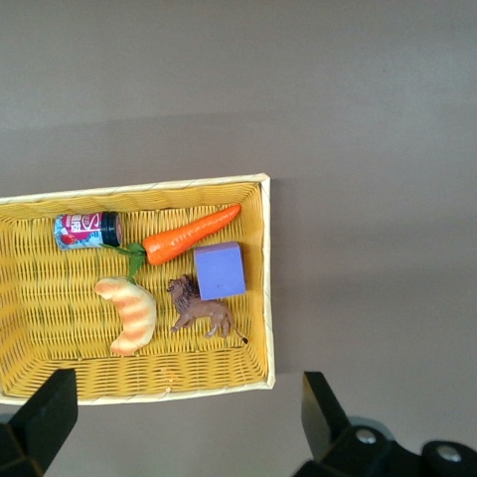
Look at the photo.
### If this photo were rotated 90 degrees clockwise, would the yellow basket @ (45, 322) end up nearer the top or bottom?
Top.

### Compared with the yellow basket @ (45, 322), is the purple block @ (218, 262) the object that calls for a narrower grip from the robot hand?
Yes.

